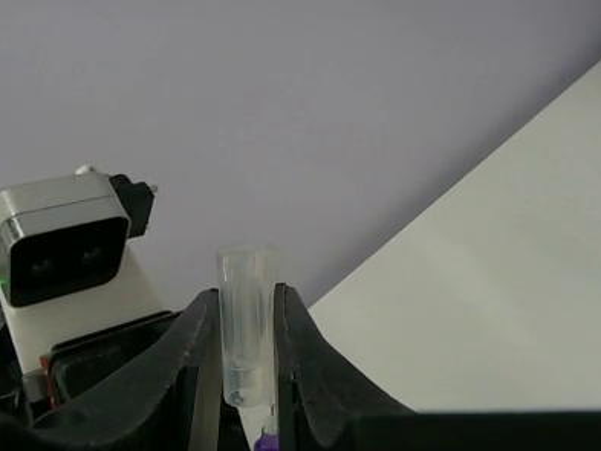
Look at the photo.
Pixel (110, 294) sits 9.1 inches from the camera.
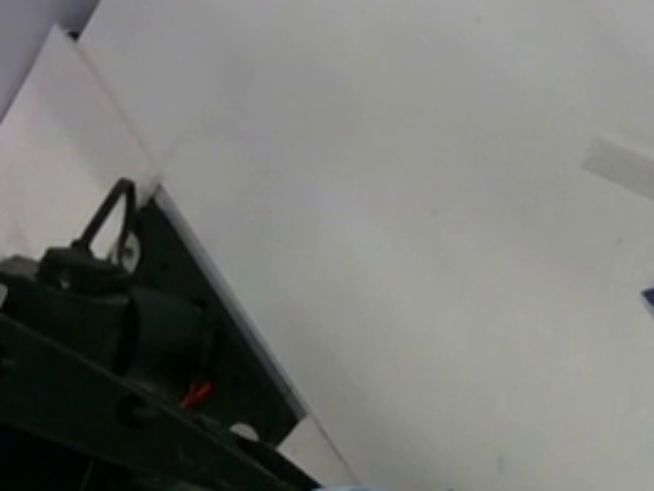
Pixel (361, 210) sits 21.4 inches from the camera.
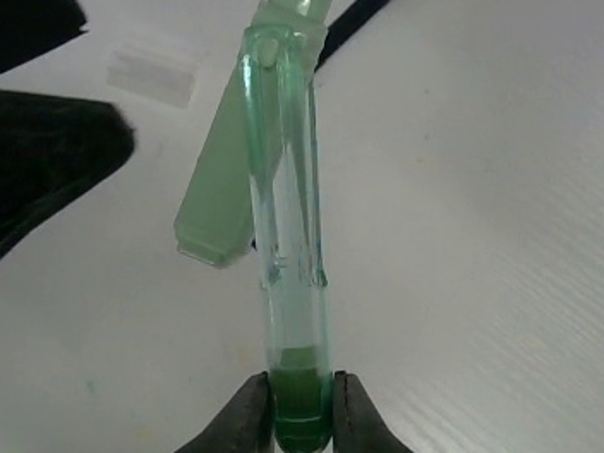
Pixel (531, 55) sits 10.2 inches from the camera.
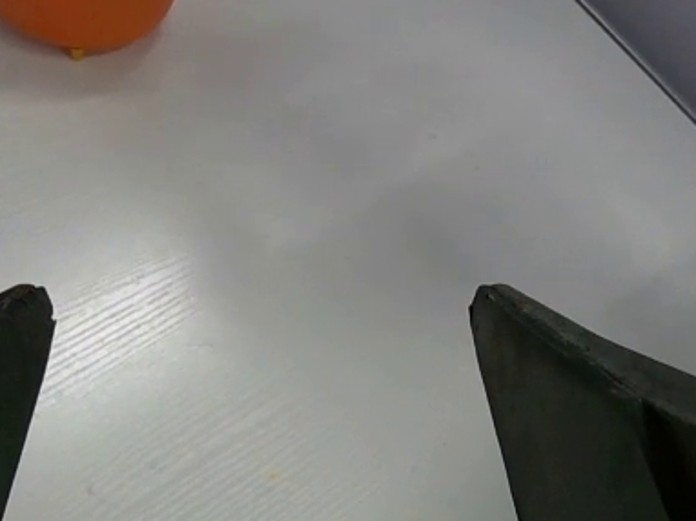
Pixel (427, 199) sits 21.6 inches from the camera.
